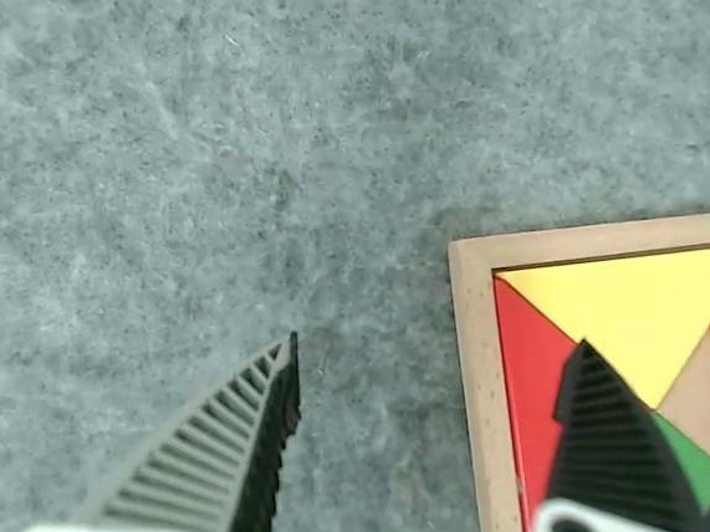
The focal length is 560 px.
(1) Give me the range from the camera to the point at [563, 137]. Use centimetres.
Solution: 19.0 centimetres from the camera.
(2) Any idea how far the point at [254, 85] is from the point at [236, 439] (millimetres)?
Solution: The distance is about 111 millimetres.
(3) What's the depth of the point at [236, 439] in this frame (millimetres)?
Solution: Maybe 92 millimetres.
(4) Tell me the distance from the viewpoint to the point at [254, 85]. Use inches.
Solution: Estimated at 6.6 inches.
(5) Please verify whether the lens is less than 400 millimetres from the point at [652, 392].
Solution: yep
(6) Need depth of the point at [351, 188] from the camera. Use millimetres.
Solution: Roughly 171 millimetres from the viewpoint.
